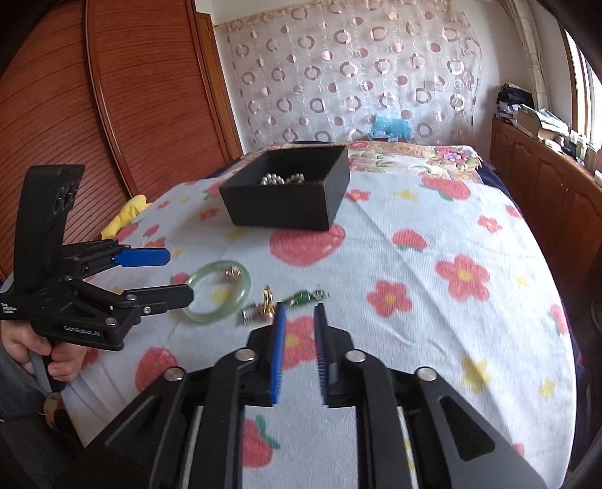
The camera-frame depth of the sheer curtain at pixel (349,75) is 150.3 centimetres.
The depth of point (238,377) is 6.7 centimetres.
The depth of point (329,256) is 21.4 centimetres.
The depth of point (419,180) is 29.9 centimetres.
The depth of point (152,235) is 32.4 centimetres.
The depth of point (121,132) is 65.1 centimetres.
